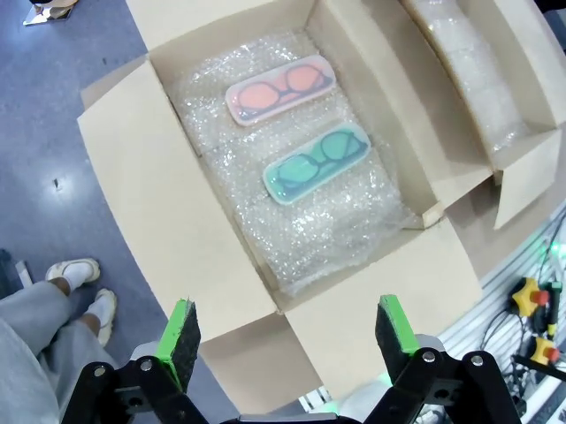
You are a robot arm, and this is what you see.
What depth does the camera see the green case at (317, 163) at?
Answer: 42.9 cm
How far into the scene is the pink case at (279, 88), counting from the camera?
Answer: 43.4 cm
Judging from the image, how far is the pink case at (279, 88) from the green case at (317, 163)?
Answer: 12.3 cm
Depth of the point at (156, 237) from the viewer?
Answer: 33.7 cm
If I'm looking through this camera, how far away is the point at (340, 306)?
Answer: 34.1 cm
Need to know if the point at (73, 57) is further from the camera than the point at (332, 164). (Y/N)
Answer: Y
